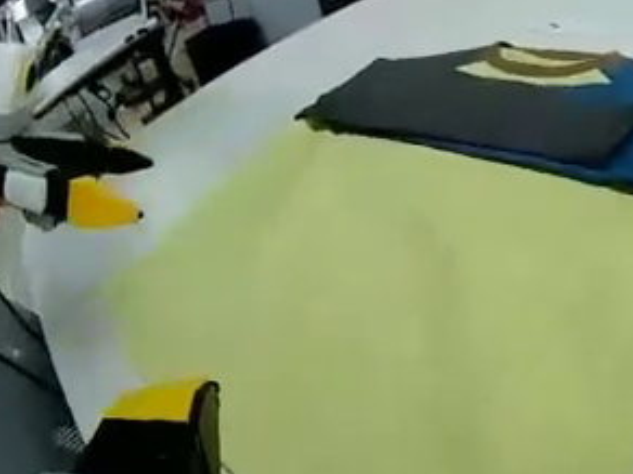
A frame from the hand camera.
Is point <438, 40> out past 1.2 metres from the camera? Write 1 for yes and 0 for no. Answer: 0
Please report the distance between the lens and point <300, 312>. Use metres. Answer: 0.247 metres
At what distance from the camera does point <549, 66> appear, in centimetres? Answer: 35.4 centimetres
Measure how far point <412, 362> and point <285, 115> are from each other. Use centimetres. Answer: 33.9 centimetres
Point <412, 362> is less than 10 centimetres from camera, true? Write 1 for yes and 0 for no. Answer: 0
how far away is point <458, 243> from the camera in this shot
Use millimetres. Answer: 238 millimetres
